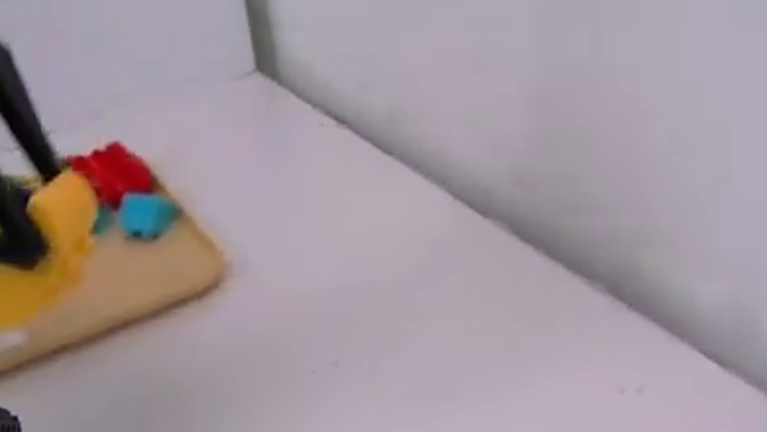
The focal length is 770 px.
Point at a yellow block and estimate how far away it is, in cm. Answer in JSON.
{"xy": [61, 205], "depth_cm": 30.5}
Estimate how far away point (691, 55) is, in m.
0.43
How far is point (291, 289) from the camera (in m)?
0.55
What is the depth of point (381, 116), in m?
0.76
